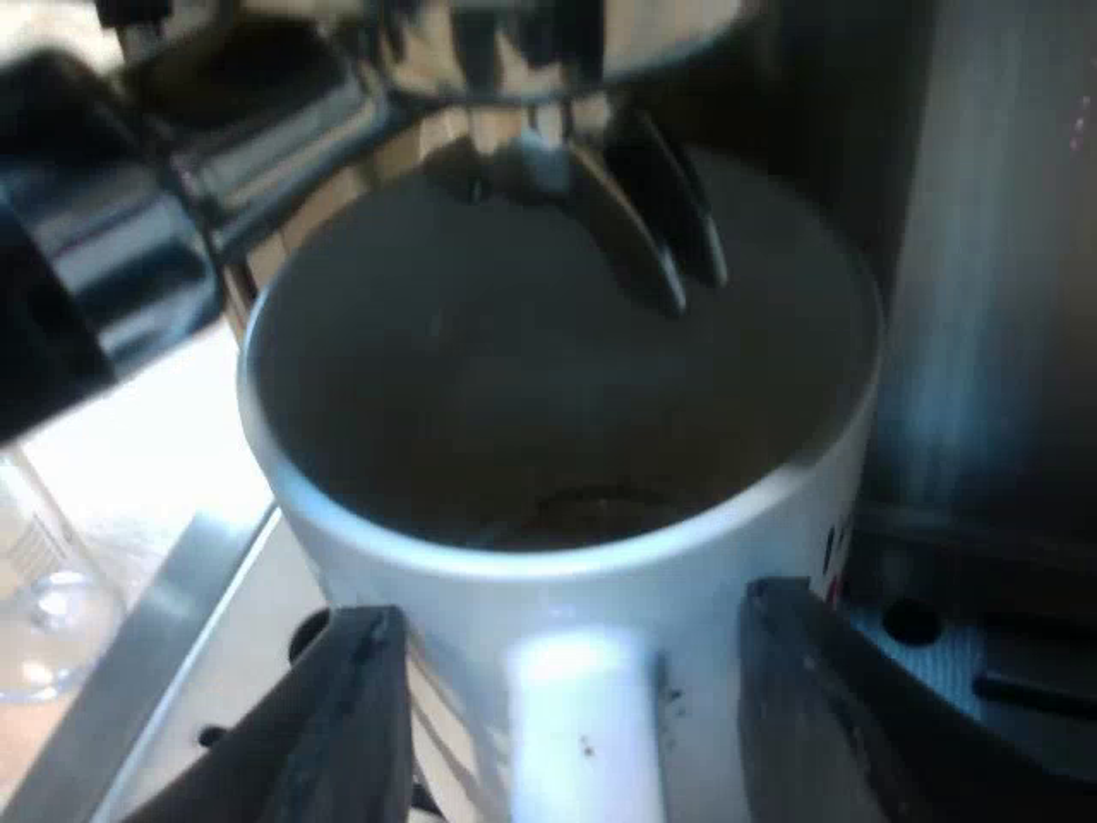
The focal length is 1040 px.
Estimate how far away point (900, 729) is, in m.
0.09
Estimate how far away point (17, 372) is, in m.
0.08
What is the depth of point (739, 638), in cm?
12.5
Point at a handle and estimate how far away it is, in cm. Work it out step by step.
Location: (585, 762)
Endpoints: (511, 728), (655, 725)
Apparent size = √((655 - 511)² + (728 - 725)²) = 144 px
Actual size ≈ 1.6 cm
Distance = focal length × actual size / apparent size = 1040 × 1.6 / 144 = 11.6 cm
